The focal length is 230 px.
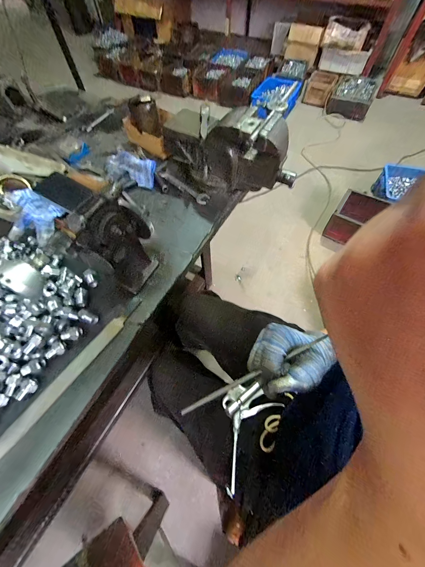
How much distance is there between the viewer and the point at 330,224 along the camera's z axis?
1213 mm

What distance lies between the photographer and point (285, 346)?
0.247m

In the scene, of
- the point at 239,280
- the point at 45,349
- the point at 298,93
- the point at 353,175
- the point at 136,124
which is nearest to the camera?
the point at 45,349

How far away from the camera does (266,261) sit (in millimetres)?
1218

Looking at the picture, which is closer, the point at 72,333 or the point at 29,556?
the point at 72,333

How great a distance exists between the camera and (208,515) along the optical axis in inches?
28.18

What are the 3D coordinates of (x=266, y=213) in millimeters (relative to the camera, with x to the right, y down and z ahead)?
(320, -416, 1346)

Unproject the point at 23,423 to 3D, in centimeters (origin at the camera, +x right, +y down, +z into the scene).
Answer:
(-27.8, 20.6, 33.2)

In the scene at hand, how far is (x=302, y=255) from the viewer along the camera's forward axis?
1226 millimetres

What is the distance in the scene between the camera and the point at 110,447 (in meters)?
0.745

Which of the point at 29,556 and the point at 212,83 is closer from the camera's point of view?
the point at 29,556

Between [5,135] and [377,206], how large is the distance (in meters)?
1.605

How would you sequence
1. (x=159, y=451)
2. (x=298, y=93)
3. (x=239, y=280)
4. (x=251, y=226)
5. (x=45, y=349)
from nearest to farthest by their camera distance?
(x=45, y=349), (x=159, y=451), (x=239, y=280), (x=251, y=226), (x=298, y=93)

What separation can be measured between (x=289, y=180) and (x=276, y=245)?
75.2cm

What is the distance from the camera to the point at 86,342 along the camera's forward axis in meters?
0.394

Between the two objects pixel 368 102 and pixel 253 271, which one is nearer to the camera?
pixel 253 271

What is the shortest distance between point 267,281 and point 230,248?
263 mm

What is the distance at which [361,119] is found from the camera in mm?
2056

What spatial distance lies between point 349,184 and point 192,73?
6.057 ft

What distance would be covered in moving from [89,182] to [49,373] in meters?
0.434

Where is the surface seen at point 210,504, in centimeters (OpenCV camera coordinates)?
(-0.6, 71.9, 73.8)

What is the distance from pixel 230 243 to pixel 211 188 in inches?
26.25

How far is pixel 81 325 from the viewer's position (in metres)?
0.399
